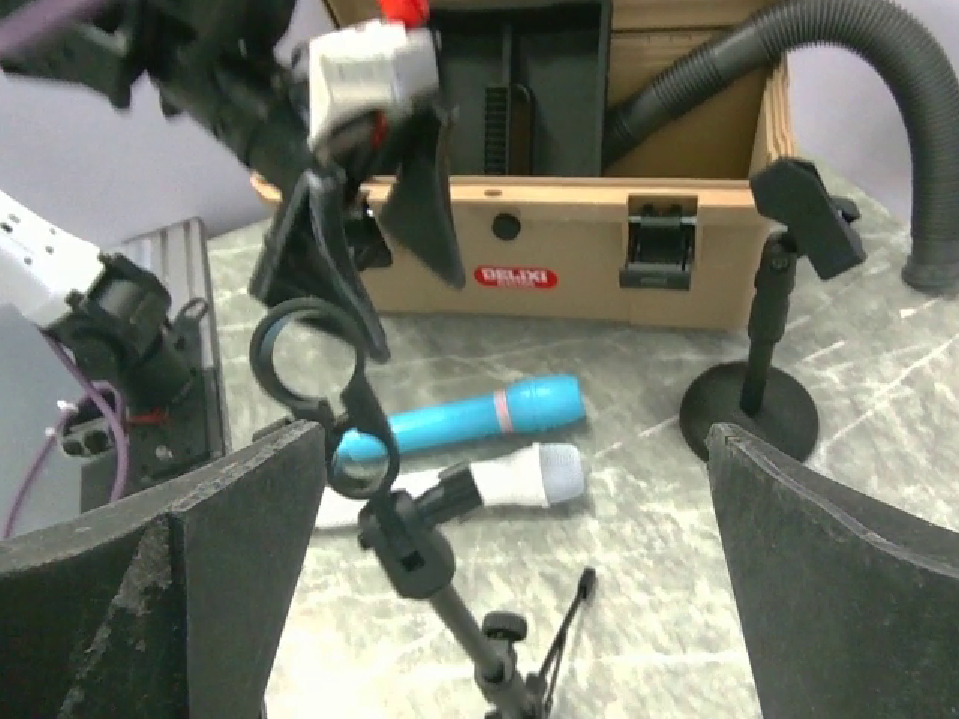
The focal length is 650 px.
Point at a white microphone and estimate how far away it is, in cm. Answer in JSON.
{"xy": [532, 478], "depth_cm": 48.7}
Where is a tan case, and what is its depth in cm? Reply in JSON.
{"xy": [541, 276], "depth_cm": 58.5}
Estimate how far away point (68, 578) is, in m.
0.07
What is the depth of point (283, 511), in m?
0.13
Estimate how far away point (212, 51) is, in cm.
33.7
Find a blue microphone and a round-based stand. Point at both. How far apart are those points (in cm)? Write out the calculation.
Blue microphone: at (537, 405), depth ≈ 53.5 cm
Round-based stand: at (784, 423), depth ≈ 52.0 cm
Difference in the image plane ≈ 19.9 cm
Depth difference = 53.5 - 52.0 = 1.5 cm
Total distance = √(difference in the image plane² + depth difference²) = √(19.9² + 1.5²) = 20.0 cm
